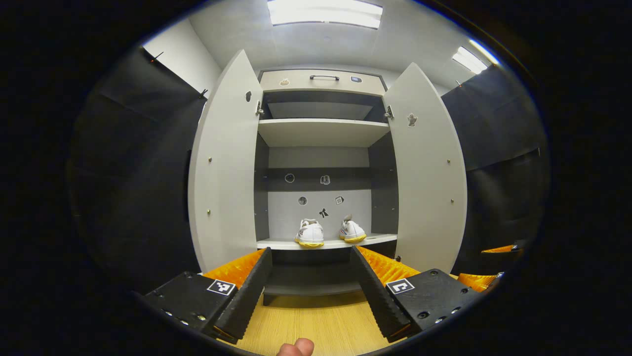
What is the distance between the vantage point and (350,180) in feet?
1.909

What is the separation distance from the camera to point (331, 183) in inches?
22.61

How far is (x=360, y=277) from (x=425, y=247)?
262mm

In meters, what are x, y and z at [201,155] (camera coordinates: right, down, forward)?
(-0.155, -0.039, 0.172)

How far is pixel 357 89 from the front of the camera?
50.0 cm

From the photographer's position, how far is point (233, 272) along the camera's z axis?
8.6 cm

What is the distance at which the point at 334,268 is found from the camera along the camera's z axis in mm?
529

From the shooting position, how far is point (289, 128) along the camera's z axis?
418 millimetres

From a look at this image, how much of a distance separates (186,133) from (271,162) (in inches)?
28.06

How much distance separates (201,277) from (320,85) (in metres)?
0.648

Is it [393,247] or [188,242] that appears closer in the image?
[393,247]

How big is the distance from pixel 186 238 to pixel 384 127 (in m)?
1.179

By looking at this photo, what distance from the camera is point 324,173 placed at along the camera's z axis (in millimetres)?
572

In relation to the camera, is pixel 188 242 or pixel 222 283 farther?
pixel 188 242

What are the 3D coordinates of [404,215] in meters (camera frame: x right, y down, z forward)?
(0.231, 0.105, 0.354)

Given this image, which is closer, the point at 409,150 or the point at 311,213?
the point at 409,150

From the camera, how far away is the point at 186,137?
0.712m
